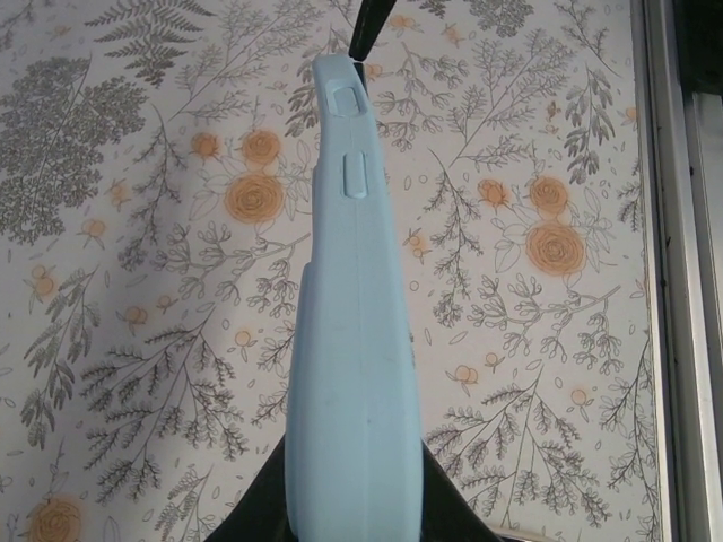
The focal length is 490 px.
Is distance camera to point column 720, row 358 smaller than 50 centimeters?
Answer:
Yes
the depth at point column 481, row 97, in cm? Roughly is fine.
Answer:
~37 centimeters
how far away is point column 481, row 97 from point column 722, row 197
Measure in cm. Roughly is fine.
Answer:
~18 centimeters
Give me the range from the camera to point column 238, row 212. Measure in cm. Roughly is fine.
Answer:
~32 centimeters
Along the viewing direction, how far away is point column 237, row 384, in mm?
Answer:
~283 millimeters
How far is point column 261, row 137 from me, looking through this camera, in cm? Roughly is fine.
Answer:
~34 centimeters
